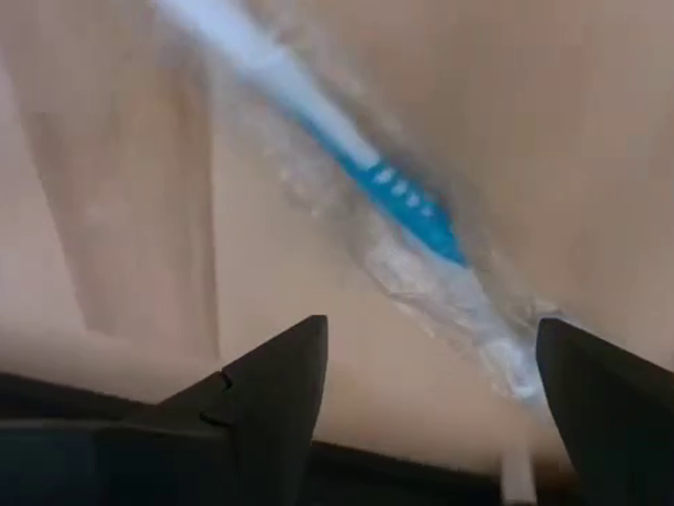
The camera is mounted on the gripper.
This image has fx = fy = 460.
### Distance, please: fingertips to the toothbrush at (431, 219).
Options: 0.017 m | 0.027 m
0.027 m

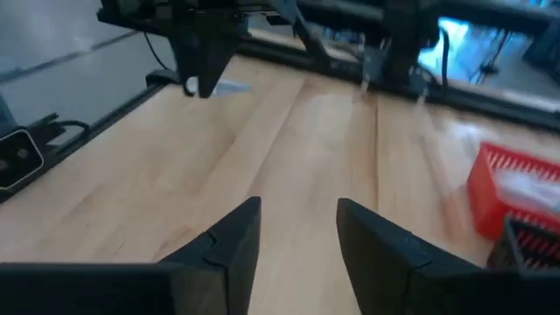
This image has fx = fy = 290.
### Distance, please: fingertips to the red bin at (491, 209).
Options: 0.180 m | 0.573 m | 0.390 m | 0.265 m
0.265 m

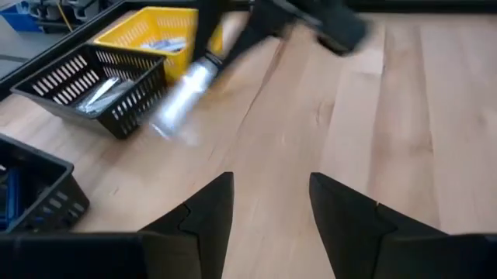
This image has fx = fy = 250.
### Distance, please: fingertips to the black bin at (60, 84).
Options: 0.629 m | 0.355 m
0.355 m

